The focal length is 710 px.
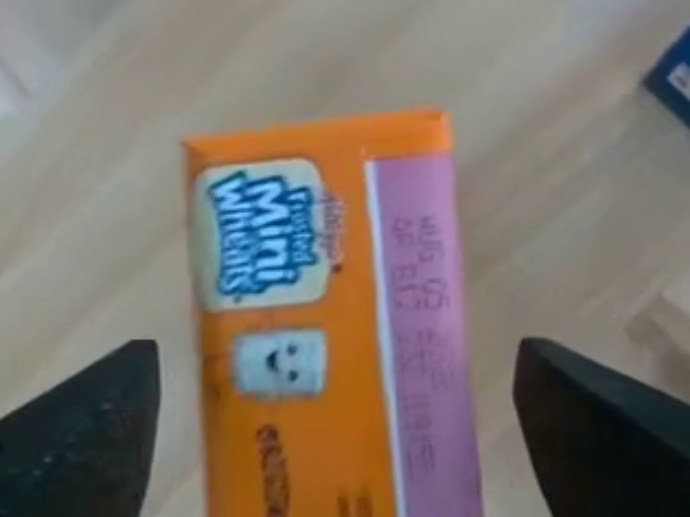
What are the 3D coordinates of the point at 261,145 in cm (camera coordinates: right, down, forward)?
(-1.3, -1.8, 11.4)

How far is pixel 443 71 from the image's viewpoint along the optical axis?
0.239 metres

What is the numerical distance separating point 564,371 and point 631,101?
0.159m

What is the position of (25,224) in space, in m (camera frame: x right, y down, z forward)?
(-0.114, -0.012, 0.250)

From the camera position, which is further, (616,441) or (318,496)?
(318,496)

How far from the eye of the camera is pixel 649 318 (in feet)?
0.869

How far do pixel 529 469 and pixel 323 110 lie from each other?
0.145 meters

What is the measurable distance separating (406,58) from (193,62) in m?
0.073

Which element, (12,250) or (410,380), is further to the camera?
(12,250)

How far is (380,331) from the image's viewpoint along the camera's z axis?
10.9 centimetres

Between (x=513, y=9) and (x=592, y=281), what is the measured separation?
91 millimetres

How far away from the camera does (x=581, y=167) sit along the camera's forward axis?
230 mm

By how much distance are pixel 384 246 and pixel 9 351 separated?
0.186 meters

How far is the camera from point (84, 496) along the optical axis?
0.075 metres

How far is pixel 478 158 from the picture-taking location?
0.234 metres

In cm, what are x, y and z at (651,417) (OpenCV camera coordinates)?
(3.4, 1.7, 8.2)

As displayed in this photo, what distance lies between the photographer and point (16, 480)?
0.064 metres

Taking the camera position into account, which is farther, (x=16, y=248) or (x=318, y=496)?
(x=16, y=248)

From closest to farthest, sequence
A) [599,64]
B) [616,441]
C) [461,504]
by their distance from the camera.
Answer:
[616,441] < [461,504] < [599,64]

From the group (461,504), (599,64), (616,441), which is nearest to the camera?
(616,441)

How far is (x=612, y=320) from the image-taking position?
0.224 meters

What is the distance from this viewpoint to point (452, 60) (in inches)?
9.41
